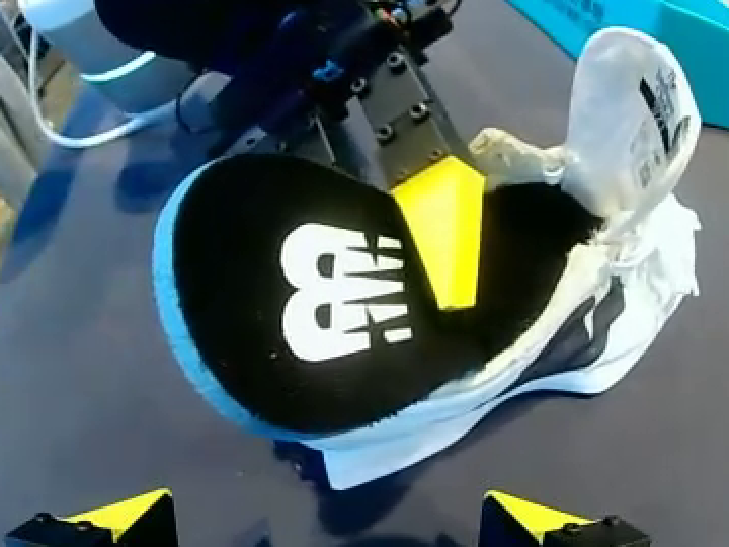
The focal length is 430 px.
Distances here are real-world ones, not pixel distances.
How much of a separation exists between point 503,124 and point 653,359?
0.229 meters

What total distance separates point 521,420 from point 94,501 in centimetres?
25.3

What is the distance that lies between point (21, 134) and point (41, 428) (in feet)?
5.306

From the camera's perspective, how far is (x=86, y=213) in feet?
1.059

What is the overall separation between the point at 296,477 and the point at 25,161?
1.688 meters

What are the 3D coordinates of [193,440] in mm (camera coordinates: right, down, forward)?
(-95, 91, 210)

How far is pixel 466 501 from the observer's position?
0.187 metres

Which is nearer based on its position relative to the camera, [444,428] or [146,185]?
[444,428]

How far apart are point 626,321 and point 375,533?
17.2 cm

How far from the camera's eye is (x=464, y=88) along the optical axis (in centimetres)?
38.5

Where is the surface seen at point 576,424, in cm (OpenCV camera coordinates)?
(12.0, 7.9, 20.6)

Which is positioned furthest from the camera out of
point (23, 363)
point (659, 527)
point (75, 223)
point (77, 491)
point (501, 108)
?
point (501, 108)

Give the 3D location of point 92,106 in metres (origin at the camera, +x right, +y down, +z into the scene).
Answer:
(-0.342, -0.235, 0.443)

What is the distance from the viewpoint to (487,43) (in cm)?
44.8

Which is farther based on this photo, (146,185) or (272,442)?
(146,185)

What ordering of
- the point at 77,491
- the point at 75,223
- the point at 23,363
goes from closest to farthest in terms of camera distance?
the point at 77,491, the point at 23,363, the point at 75,223

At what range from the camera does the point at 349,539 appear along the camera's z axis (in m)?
0.179

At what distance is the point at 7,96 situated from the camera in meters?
1.048

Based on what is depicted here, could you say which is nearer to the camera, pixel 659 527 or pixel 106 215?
pixel 659 527

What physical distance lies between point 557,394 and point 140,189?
0.354 m

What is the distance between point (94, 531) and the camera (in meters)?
0.055

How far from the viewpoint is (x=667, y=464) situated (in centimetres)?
18.6

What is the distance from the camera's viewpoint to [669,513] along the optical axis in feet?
0.557
